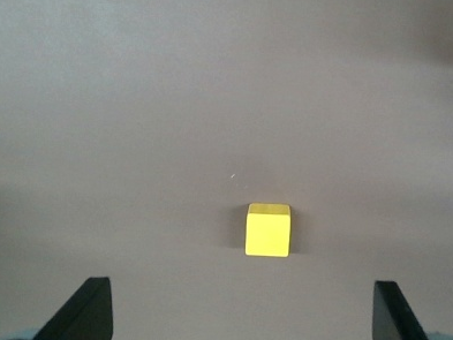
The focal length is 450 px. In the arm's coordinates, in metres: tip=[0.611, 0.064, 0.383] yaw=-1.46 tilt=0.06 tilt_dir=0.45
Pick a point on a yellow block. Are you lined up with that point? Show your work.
Yellow block: pixel (269, 220)
Where the gripper would land: (270, 159)
Offset right in the image ≈ -0.002 m
Offset up in the image ≈ -0.063 m
Image right, in the arm's axes = (cos(yaw), sin(yaw)) = (cos(-1.46), sin(-1.46)) = (0.111, -0.994)
Image up, in the arm's axes = (-sin(yaw), cos(yaw)) = (0.994, 0.111)
Move = offset right × image right + offset up × image up = -0.002 × (0.111, -0.994) + (-0.063) × (0.994, 0.111) = (-0.063, -0.005) m
Goal = tip + move = (0.611, 0.064) + (-0.063, -0.005) = (0.548, 0.059) m
Length of the move = √((-0.063)² + (-0.005)²) = 0.063 m
Lined up (within 0.02 m)? 0.063 ≥ 0.02, so no
